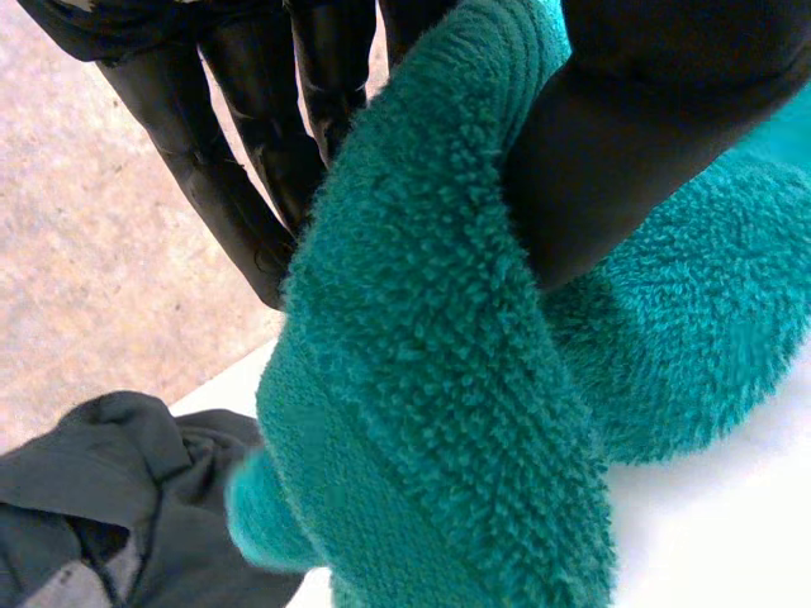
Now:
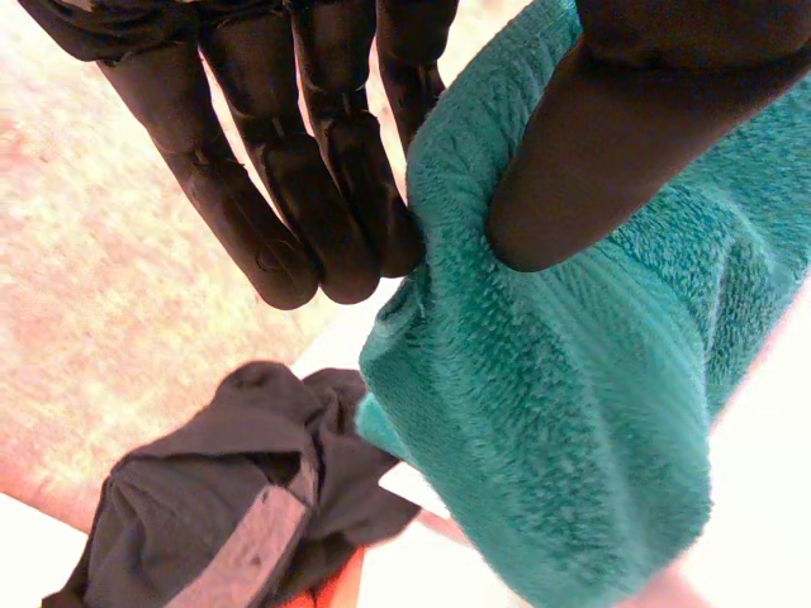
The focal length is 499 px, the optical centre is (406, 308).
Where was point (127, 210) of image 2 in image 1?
[52, 177]
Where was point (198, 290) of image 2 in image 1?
[112, 282]
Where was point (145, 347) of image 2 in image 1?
[31, 330]
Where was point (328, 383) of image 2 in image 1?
[212, 432]
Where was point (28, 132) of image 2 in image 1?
out of view
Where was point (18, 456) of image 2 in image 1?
out of view
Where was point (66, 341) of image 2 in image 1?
out of view
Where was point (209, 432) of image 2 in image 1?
[29, 475]
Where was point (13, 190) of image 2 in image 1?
out of view
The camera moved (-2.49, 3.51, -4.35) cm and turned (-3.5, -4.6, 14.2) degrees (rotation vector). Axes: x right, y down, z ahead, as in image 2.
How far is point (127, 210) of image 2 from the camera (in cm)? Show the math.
Match in image 1: (52, 177)
Lens distortion: small
Without the rotation = (52, 177) rotated by (3.5, 4.6, -14.2) degrees = (81, 235)
Parallax in x = 81 - 127 = -46 px
Pixels from centre = 81 - 406 = -325 px
Depth = (focal length * move right - pixels from centre * move ahead) / parallax = (499 * (-2.49) - (-325) * (-4.35)) / (-46) = (-1242.51 - 1413.75) / (-46) = -2656.26 / (-46) = 57.7 cm
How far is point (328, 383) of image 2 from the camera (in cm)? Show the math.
Match in image 1: (212, 432)
Lens distortion: small
Without the rotation = (212, 432) rotated by (3.5, 4.6, -14.2) degrees = (290, 435)
Parallax in y = 435 - 383 = 52 px
Pixels from centre = 435 - 308 = 127 px
Depth = (focal length * move down - pixels from centre * move ahead) / parallax = (499 * 3.51 - 127 * (-4.35)) / 52 = (1751.49 - (-552.45)) / 52 = 2303.94 / 52 = 44.3 cm
